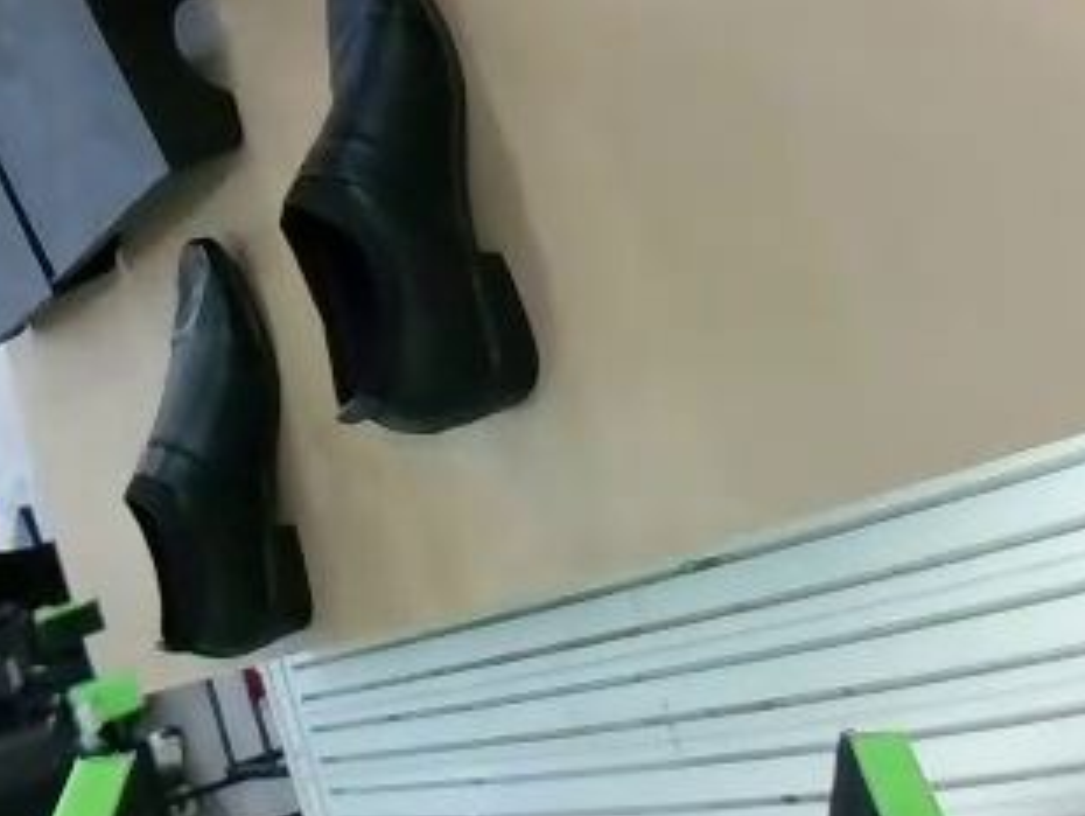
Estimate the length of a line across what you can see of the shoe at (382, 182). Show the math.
Physical size ≈ 9.3 cm
Edge pixels: (284, 210), (463, 161)
Apparent size = √((463 − 284)² + (210 − 161)²) = 186 px
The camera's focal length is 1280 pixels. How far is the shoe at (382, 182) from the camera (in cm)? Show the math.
Depth = focal length × physical size / apparent size = 1280 × 9.3 / 186 = 64.0 cm
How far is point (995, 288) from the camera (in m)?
0.441
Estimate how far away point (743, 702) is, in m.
0.744
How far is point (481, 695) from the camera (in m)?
0.943
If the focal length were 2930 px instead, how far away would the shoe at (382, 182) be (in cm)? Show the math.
Depth = focal length × physical size / apparent size = 2930 × 9.3 / 186 = 146.5 cm
